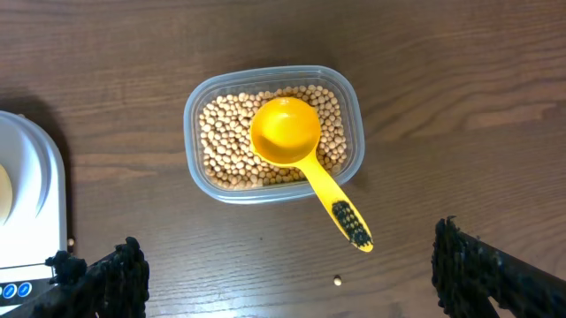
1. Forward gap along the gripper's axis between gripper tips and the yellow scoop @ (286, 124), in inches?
About 7 in.
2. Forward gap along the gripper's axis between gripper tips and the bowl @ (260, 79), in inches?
About 8 in.
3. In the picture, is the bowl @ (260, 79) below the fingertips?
No.
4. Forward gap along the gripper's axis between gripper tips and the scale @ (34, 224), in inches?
About 6 in.
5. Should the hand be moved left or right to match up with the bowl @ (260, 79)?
Left.
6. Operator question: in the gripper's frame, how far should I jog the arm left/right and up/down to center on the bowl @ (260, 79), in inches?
Left by 1 in and up by 1 in.
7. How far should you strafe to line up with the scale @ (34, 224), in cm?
Left by 25 cm.
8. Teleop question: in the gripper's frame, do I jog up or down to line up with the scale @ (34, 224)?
Down.
